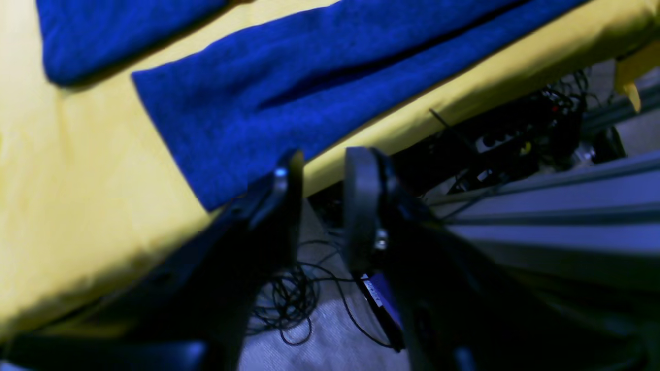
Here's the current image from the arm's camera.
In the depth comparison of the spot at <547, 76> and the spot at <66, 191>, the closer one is the spot at <66, 191>.
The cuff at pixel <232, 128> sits 16.1 centimetres from the camera.
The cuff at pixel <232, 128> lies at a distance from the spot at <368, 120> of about 8.0 centimetres.
